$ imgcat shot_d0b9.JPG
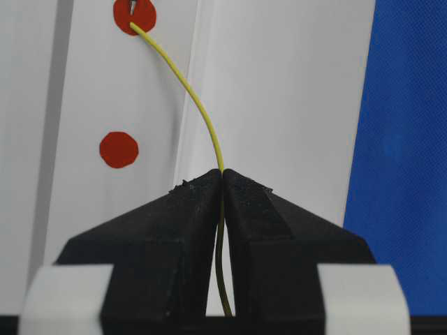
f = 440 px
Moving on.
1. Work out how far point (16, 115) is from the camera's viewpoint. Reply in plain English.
Approximately 21.0 centimeters.
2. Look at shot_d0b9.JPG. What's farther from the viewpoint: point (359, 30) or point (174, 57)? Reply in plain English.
point (359, 30)
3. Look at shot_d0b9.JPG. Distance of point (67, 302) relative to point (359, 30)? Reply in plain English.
Just about 19.3 centimeters.
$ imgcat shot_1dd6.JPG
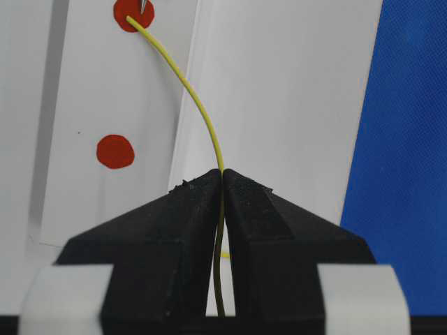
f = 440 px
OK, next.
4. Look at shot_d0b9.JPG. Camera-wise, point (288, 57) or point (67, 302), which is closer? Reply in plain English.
It looks like point (67, 302) is nearer.
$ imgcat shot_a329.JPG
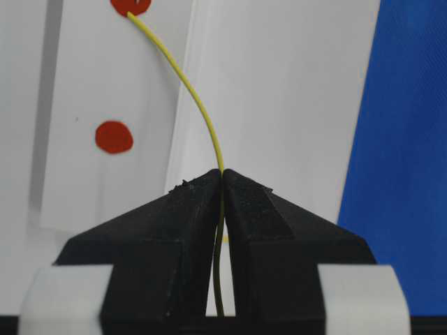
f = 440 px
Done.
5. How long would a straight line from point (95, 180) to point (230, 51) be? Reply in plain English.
That's roughly 8.9 centimeters.
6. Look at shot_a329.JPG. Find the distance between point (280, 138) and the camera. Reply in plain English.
It's 22.5 centimeters away.
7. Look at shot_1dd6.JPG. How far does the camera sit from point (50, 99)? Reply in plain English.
I'd estimate 21.1 centimeters.
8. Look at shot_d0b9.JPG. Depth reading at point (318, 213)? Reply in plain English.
Roughly 22.5 centimeters from the viewpoint.
